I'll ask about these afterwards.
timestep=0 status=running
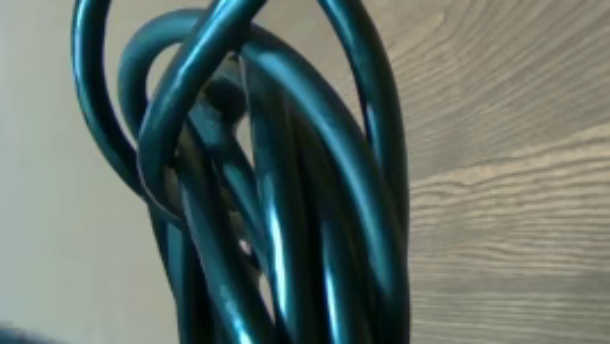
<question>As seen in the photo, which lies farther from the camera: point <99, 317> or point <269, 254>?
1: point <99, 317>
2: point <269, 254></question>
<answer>1: point <99, 317></answer>
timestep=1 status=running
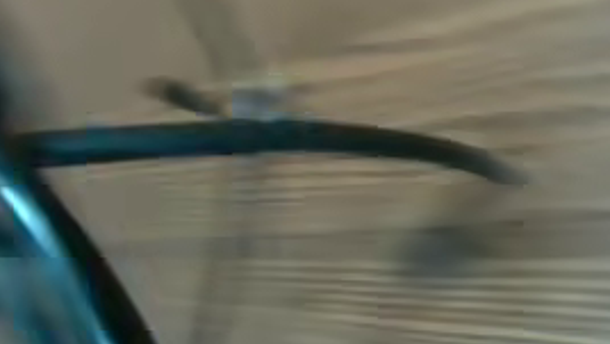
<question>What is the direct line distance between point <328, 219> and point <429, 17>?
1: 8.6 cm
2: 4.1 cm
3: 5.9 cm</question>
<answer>1: 8.6 cm</answer>
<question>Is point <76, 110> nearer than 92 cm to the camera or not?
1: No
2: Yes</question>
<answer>2: Yes</answer>
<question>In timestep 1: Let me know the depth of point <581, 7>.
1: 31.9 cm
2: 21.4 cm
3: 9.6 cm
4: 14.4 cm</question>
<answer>2: 21.4 cm</answer>
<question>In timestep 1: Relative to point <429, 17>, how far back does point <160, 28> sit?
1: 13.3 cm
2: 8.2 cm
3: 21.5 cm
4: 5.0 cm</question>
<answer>1: 13.3 cm</answer>
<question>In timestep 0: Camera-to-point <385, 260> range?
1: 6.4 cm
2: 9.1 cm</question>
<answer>2: 9.1 cm</answer>
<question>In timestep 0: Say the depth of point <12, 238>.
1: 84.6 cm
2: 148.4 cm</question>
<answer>1: 84.6 cm</answer>
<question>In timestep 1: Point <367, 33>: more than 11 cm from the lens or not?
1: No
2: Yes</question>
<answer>2: Yes</answer>
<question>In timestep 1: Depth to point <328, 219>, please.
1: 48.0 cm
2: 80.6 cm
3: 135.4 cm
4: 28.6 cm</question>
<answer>4: 28.6 cm</answer>
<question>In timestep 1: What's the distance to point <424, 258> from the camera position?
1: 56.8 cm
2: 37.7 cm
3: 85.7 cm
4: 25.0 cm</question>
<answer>4: 25.0 cm</answer>
